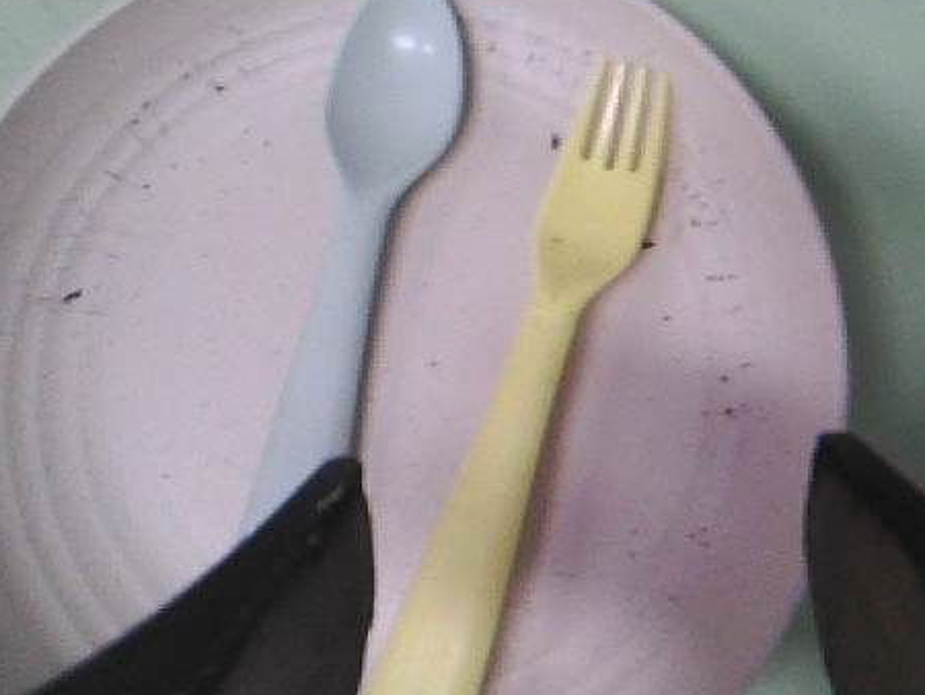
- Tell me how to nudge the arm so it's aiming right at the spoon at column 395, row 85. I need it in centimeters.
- Left: 4.9 cm, then up: 2.1 cm.
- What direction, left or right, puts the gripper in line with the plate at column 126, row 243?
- Left.
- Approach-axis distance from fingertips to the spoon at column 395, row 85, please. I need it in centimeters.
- Roughly 14.5 cm.
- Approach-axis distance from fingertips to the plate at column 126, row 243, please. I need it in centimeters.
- Roughly 13.1 cm.
